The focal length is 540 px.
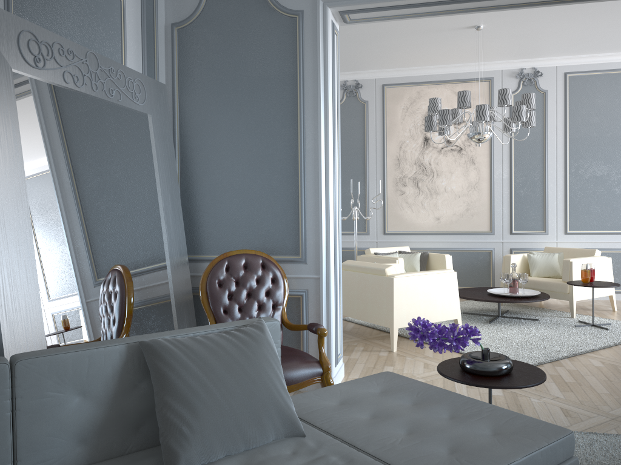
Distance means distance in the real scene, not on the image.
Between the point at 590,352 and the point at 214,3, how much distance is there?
137 inches

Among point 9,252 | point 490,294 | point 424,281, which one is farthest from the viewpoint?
point 490,294

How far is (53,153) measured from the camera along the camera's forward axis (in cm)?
216

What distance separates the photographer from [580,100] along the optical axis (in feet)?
19.9

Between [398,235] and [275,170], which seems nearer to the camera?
[275,170]

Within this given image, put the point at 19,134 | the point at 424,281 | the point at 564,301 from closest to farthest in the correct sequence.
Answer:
1. the point at 19,134
2. the point at 424,281
3. the point at 564,301

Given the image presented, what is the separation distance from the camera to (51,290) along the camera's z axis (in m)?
2.05

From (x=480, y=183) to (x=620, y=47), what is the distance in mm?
2011

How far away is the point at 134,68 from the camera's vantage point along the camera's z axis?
2.92 m

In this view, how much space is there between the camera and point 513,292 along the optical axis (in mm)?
4991

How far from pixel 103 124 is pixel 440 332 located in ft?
5.84

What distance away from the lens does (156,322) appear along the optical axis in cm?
276

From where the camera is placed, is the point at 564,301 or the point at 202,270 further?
the point at 564,301

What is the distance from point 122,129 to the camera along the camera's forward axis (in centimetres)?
268

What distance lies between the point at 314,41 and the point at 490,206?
13.0ft

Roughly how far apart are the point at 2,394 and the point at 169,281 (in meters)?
1.63

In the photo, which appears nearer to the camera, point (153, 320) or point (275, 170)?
point (153, 320)

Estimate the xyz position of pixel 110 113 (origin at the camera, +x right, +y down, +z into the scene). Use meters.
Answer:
(-0.96, -0.53, 2.59)

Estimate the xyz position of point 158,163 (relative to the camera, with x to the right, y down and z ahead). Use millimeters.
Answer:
(-837, -331, 2962)

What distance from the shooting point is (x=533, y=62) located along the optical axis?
20.2ft

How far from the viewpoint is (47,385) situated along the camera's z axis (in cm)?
138

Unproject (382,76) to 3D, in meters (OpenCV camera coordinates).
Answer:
(0.88, -1.79, 6.56)

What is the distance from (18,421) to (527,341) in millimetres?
3717
